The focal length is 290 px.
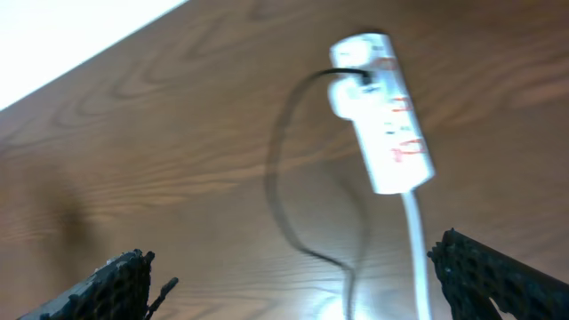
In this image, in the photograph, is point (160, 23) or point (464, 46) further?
point (160, 23)

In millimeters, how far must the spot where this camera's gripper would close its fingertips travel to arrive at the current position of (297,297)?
355

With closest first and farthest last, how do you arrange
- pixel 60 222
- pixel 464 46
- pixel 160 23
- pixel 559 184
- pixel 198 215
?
1. pixel 559 184
2. pixel 464 46
3. pixel 198 215
4. pixel 160 23
5. pixel 60 222

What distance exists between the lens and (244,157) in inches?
17.89

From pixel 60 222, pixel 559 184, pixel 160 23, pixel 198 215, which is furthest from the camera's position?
pixel 60 222

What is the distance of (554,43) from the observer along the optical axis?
1.041 ft

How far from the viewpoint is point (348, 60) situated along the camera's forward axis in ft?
1.216

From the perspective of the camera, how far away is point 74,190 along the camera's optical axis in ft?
1.989

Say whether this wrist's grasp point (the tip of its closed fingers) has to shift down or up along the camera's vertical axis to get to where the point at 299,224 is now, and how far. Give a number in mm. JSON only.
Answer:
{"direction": "down", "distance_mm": 60}

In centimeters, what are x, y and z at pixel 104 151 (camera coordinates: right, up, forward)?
(-35.8, 1.4, 57.8)

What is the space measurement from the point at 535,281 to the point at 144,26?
2.151 feet

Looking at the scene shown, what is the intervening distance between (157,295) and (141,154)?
0.839 feet

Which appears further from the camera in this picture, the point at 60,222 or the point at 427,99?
the point at 60,222

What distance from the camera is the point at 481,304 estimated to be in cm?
7.9

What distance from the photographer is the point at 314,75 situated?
420 millimetres

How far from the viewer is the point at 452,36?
0.356 meters

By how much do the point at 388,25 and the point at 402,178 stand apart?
0.678 feet

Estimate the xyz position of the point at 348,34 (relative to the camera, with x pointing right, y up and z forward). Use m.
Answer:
(0.094, 0.175, 0.404)

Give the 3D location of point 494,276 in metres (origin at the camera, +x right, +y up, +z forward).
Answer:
(0.051, -0.028, 0.069)

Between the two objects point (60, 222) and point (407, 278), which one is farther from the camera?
point (60, 222)

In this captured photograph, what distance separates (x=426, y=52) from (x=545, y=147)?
17.0 cm

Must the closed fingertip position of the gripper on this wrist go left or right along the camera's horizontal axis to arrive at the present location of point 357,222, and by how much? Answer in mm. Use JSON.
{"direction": "right", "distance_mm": 101}

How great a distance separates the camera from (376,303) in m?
0.369

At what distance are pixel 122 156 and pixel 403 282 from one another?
1.729 ft

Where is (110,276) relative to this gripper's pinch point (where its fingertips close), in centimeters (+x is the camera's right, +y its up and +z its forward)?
(-4.5, 0.4, -2.0)

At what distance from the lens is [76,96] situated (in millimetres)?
621

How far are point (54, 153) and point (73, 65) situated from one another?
0.200 m
